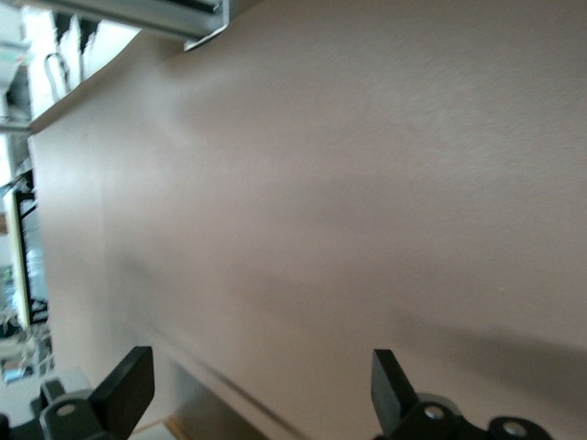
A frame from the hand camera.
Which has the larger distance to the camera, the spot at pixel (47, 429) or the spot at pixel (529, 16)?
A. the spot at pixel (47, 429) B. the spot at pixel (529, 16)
B
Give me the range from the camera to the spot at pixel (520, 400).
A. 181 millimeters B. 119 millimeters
A
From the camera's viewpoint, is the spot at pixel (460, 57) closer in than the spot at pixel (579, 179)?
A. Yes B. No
B
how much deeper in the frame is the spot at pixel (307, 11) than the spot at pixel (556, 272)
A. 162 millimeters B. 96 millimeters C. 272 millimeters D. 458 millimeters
B
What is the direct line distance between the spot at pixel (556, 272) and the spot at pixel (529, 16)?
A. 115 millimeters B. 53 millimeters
A
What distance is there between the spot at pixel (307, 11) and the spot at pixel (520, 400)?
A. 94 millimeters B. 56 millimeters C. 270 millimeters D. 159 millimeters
C
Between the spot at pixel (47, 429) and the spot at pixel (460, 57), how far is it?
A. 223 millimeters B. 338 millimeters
A
